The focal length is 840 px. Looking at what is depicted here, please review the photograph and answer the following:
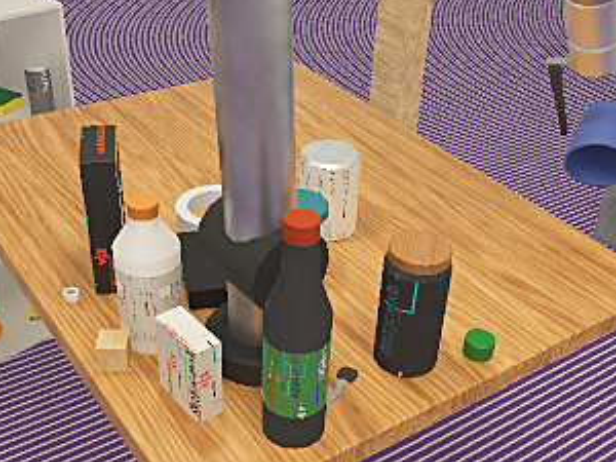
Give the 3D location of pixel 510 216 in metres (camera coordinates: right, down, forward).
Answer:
(0.273, -0.019, 1.132)

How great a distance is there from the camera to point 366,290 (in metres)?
0.976

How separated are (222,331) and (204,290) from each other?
86 millimetres

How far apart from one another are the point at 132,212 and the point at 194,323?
122mm

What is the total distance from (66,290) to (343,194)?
0.343 meters

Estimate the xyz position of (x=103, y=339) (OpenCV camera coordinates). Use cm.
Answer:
(-20.5, 10.9, 83.7)

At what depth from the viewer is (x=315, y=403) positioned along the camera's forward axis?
0.739 m

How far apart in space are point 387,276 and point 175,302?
0.715ft

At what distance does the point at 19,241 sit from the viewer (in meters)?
1.033

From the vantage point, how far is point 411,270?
30.57 inches

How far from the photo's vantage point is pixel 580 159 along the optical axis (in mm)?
1142

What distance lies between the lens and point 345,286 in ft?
3.218

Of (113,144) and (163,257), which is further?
(113,144)

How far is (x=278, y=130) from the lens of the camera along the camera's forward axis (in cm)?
70.5

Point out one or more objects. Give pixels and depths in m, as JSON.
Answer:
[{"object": "bottle", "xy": [146, 272], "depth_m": 0.811}, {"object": "cup", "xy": [600, 161], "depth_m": 1.143}, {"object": "can", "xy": [333, 181], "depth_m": 1.008}]

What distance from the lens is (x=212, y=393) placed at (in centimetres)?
77.6
